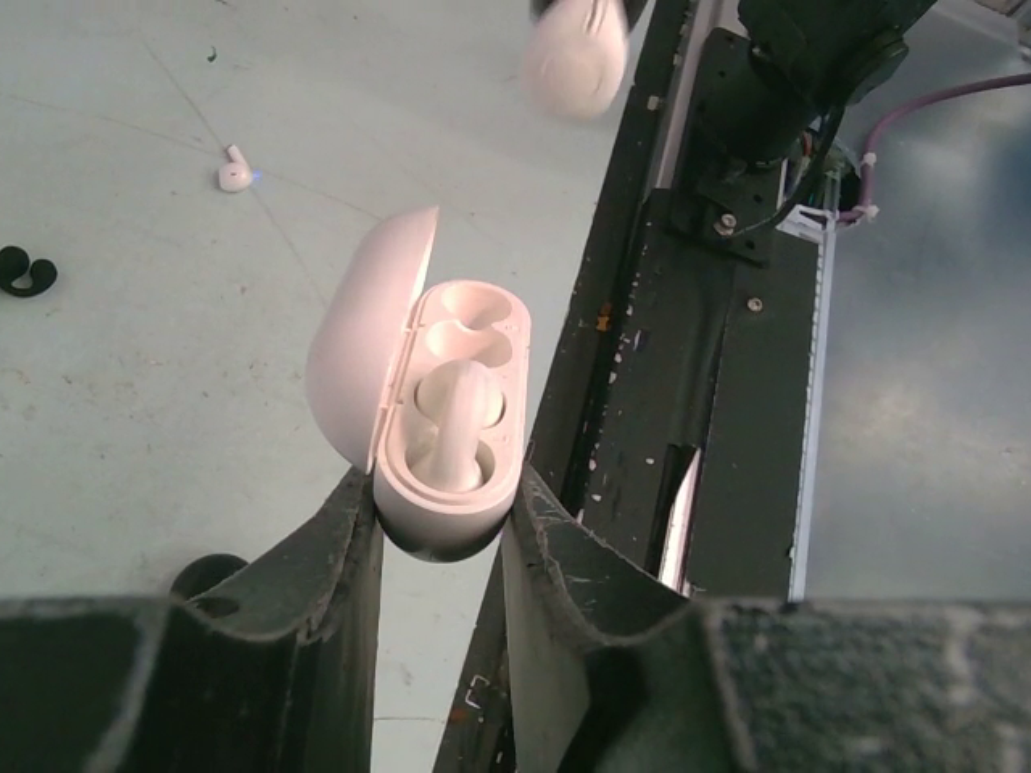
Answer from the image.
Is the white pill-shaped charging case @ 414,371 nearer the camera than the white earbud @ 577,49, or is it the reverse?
the white earbud
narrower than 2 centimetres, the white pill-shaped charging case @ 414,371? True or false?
false
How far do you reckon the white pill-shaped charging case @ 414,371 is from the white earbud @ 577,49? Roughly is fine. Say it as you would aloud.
six centimetres
